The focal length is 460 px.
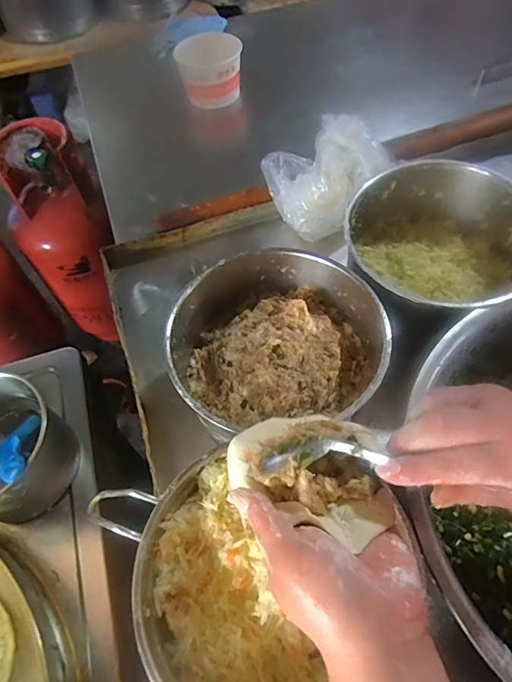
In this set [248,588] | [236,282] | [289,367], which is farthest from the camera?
[236,282]

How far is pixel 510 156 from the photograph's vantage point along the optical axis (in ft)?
2.38

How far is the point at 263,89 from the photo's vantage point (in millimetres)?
1029

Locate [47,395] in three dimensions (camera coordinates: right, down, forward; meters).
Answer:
(-0.294, 0.076, 0.645)

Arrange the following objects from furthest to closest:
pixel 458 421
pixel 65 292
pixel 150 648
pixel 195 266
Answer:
1. pixel 65 292
2. pixel 195 266
3. pixel 150 648
4. pixel 458 421

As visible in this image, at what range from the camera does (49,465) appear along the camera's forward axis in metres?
0.53

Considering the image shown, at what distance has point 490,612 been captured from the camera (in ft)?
1.17

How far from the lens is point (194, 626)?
0.34 metres

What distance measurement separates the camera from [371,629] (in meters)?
0.24

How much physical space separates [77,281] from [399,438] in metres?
1.06

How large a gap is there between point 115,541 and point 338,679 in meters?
0.51

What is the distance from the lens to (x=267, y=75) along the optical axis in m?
1.01

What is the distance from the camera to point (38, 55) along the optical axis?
67.06 inches

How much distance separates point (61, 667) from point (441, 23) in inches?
51.40

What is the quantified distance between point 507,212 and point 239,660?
53.5 centimetres

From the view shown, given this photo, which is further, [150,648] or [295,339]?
[295,339]

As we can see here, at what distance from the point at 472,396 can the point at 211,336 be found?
0.31 metres

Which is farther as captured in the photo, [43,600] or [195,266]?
[195,266]

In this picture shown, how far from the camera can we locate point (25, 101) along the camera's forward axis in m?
1.92

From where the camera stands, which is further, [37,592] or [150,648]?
[37,592]

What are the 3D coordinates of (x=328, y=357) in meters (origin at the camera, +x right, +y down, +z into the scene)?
(0.077, 0.017, 0.488)

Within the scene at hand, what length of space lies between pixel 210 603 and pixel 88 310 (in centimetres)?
108.4

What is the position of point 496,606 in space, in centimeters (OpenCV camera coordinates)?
(18.8, 20.8, 35.9)
